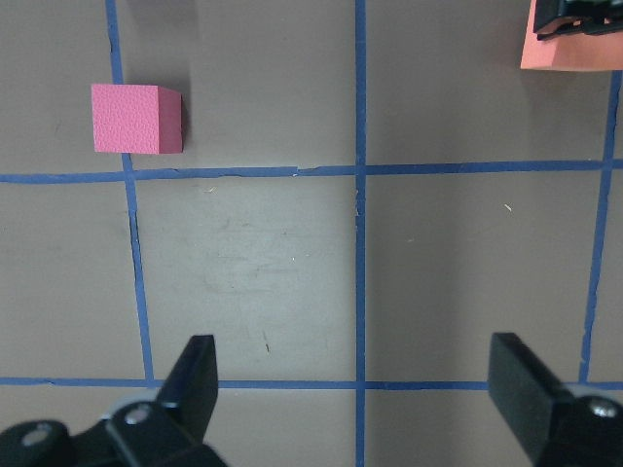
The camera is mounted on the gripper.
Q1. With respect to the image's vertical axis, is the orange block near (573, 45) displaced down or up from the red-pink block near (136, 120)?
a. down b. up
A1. b

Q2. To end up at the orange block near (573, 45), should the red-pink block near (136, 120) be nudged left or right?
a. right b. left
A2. a

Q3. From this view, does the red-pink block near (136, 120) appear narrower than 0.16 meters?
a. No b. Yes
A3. b

